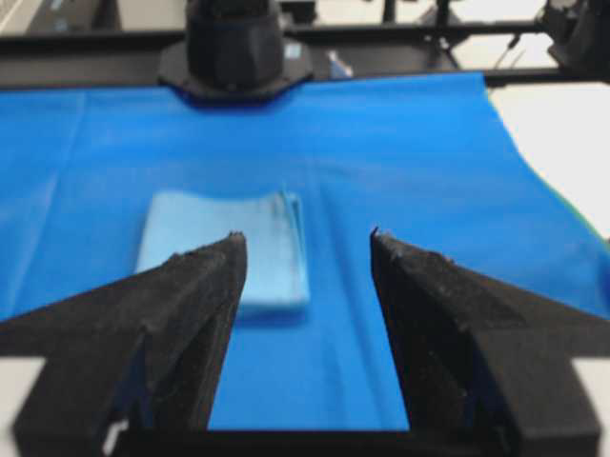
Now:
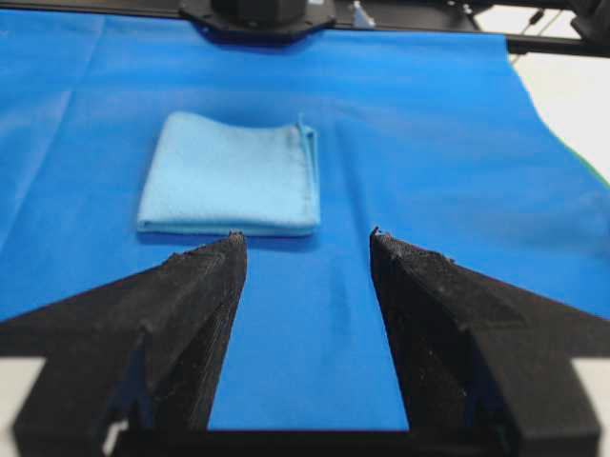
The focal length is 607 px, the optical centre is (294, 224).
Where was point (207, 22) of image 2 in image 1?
[186, 88]
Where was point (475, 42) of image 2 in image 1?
[453, 82]
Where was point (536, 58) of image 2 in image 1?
[513, 89]
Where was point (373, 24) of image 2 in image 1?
[350, 73]
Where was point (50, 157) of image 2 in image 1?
[39, 250]
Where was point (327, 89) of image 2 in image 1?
[309, 147]
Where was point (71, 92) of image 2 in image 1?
[56, 177]
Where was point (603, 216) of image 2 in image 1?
[593, 261]
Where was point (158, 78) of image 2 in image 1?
[141, 153]
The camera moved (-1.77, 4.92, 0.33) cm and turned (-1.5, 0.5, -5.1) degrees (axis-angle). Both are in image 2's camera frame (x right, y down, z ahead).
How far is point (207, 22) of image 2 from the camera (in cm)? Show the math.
Match in image 1: (186, 88)
Lens distortion: small
Without the rotation = (186, 88) rotated by (1.5, -0.5, 5.1) degrees = (193, 62)
Parallax in y = 62 - 22 = 40 px
Pixels from centre = 62 - 224 = -162 px
Depth = (focal length * move down - pixels from centre * move ahead) / parallax = (607 * 4.92 - (-162) * 0.33) / 40 = (2986.44 - (-53.46)) / 40 = 3039.9 / 40 = 76.0 cm
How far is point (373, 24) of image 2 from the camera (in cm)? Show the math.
Match in image 1: (350, 73)
Lens distortion: small
Without the rotation = (350, 73) rotated by (1.5, -0.5, 5.1) degrees = (359, 62)
Parallax in y = 62 - 24 = 38 px
Pixels from centre = 62 - 224 = -162 px
Depth = (focal length * move down - pixels from centre * move ahead) / parallax = (607 * 4.92 - (-162) * 0.33) / 38 = (2986.44 - (-53.46)) / 38 = 3039.9 / 38 = 80.0 cm
